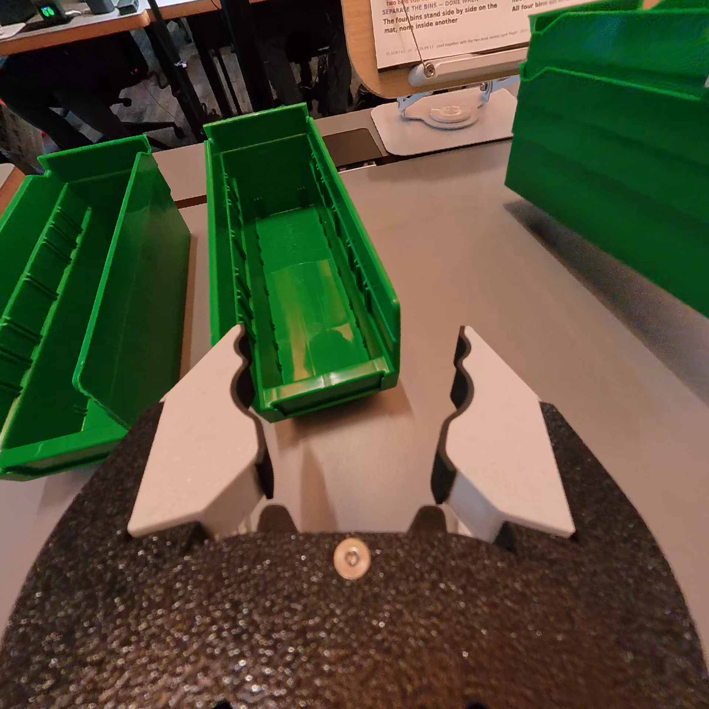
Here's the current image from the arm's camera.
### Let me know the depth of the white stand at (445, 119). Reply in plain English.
The estimated depth of the white stand at (445, 119) from the camera is 0.442 m.

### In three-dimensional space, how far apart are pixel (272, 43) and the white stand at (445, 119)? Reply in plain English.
A string stretched from pixel (272, 43) to the white stand at (445, 119) would measure 1.491 m.

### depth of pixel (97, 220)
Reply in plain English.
The distance between the lens and pixel (97, 220) is 0.329 m.

